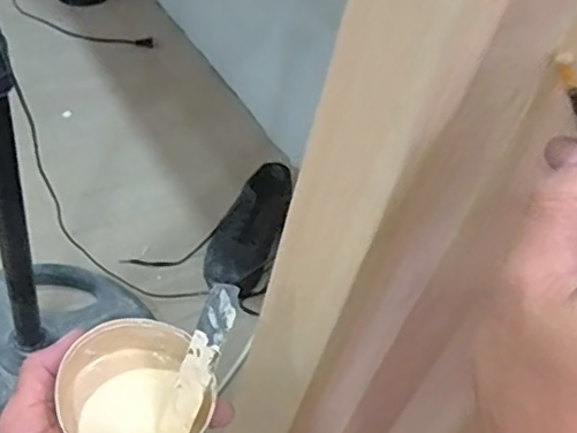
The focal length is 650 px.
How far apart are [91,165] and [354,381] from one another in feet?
3.17

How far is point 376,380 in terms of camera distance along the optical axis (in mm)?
550

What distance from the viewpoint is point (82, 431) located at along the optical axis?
331 millimetres

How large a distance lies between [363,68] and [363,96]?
0.51 inches

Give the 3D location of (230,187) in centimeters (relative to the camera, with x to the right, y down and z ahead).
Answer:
(-12.2, -5.8, 131.3)

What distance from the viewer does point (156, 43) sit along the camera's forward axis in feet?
5.51

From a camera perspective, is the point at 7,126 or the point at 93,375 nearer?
the point at 93,375

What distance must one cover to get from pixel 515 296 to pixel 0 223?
601mm

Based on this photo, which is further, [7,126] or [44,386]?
[7,126]

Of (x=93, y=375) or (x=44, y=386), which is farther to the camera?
(x=93, y=375)

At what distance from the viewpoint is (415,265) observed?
43.7 centimetres

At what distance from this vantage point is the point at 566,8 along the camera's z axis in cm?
32.4

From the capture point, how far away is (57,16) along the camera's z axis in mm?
1762

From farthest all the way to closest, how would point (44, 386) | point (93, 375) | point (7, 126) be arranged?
point (7, 126) → point (93, 375) → point (44, 386)

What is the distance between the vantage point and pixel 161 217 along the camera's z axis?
1.25m

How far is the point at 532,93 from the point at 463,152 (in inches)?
1.63

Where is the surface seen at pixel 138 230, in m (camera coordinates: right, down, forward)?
(-0.293, 0.028, 1.228)

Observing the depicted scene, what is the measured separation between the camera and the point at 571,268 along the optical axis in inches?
9.47

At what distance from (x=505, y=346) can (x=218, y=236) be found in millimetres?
968

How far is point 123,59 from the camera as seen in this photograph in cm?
164.2

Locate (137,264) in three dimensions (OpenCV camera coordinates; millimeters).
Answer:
(-280, 88, 1163)

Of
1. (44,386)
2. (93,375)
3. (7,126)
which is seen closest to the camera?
(44,386)

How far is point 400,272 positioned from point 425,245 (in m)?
0.02
